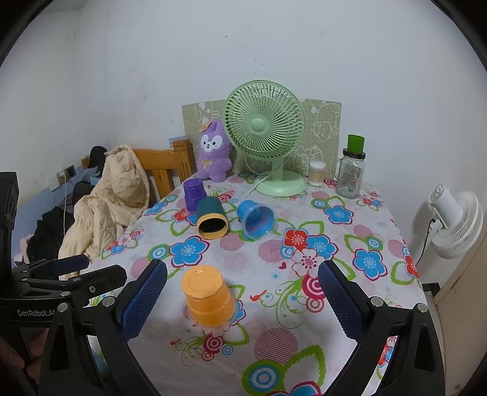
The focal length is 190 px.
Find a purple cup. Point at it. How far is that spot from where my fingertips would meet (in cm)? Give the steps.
Where the fingertips would meet: pixel (243, 260), depth ≈ 12.9 cm
Purple cup: pixel (193, 187), depth ≈ 46.3 cm
Forward = object depth - fingertip depth = 46.3 - 12.9 = 33.4 cm
Right of the fingertips ≈ -12.3 cm
Down from the fingertips ≈ -8.9 cm
Straight-line distance = √(forward² + right² + down²) = √(33.4² + (-12.3)² + (-8.9)²) = 36.7 cm
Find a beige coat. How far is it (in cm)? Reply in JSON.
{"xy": [117, 201], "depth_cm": 74.5}
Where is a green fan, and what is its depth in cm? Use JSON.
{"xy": [262, 116], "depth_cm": 39.9}
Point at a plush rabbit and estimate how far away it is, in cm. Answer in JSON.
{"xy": [213, 164], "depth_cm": 63.3}
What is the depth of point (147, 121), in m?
0.725
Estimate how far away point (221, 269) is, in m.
0.330
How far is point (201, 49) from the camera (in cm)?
50.5
